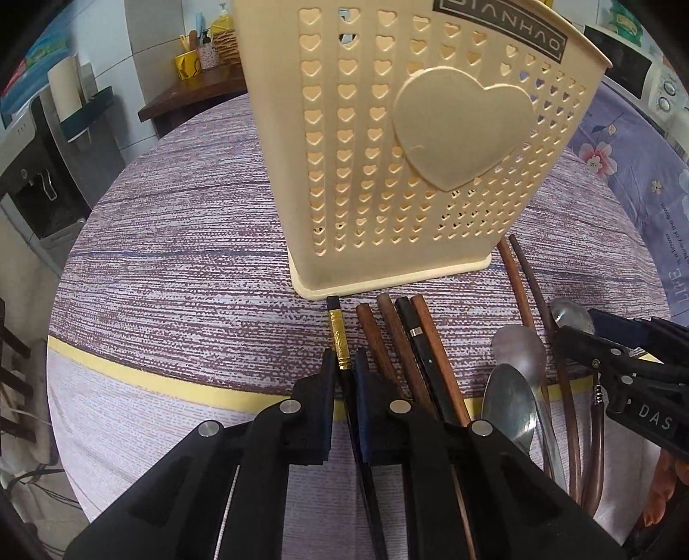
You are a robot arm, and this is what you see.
Prompt: Camera distance of the cream holder at 414,142?
Response: 2.8 inches

Prompt: the depth at the spot at 204,167?
Response: 8.5 inches

Prompt: For this image, determine the depth of the spot at 347,148.
Response: 2.8 inches

